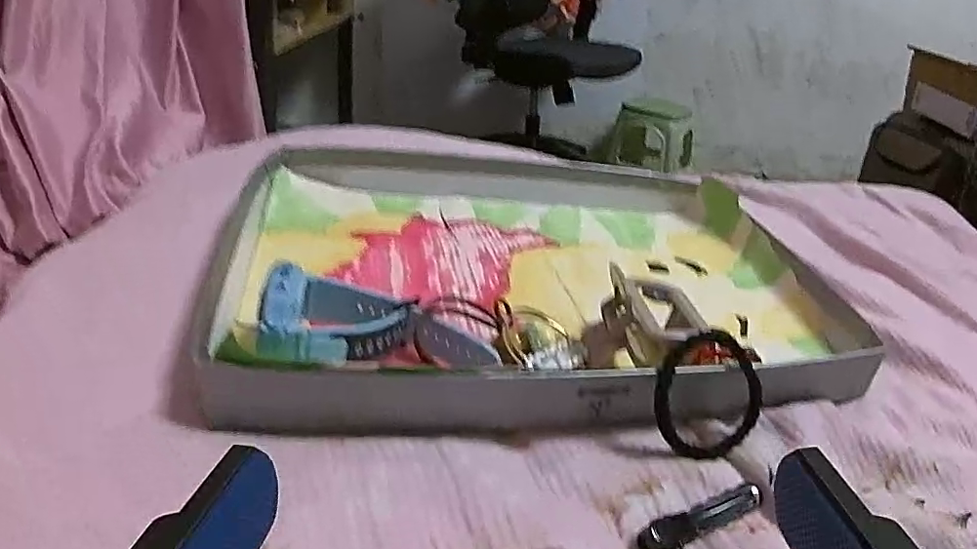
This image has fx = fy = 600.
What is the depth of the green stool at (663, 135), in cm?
215.2
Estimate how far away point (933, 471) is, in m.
0.236
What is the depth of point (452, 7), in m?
1.963
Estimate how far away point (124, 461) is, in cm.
17.8
